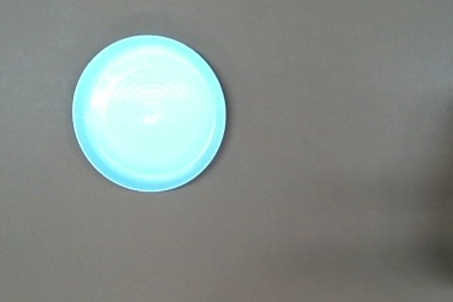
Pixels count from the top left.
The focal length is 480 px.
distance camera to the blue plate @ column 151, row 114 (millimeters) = 581
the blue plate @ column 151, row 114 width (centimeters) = 18.7
